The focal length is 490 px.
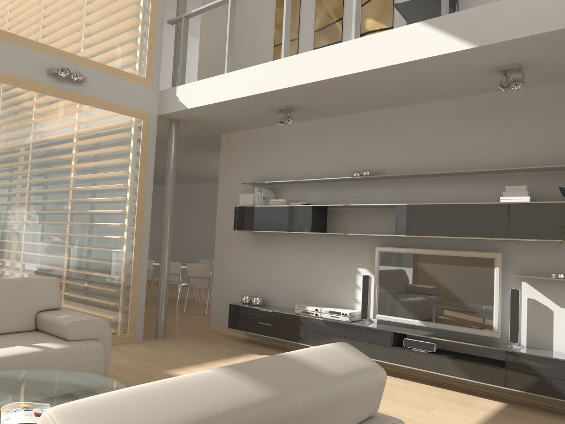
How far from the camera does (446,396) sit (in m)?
4.17

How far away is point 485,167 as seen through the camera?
14.7 feet

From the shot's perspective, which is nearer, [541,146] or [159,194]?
[541,146]

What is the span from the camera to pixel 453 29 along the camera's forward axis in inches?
143

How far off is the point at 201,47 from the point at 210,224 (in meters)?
5.93

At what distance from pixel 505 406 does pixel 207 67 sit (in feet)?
18.5

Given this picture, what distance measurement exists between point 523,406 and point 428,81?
9.28 feet

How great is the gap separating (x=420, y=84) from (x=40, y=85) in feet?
12.1

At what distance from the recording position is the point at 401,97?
4.78m

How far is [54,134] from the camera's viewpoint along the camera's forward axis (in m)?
4.98

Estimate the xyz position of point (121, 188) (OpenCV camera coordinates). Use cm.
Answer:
(-183, -27, 556)

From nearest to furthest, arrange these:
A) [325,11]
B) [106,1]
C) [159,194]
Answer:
[106,1], [325,11], [159,194]

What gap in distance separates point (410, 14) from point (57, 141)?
3.72 meters

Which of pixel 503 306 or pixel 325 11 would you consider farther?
pixel 325 11

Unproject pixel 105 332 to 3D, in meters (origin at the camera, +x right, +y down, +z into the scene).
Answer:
(-1.40, 0.95, 3.85)

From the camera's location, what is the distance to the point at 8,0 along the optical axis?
465 centimetres

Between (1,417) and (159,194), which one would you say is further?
(159,194)

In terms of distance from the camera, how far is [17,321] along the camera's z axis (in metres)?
3.82

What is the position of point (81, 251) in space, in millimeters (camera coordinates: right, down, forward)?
(-2134, 420, 5205)

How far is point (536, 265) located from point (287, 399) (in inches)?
135

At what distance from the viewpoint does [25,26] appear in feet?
15.6

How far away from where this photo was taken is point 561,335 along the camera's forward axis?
3.98m

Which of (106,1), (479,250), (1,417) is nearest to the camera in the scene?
(1,417)
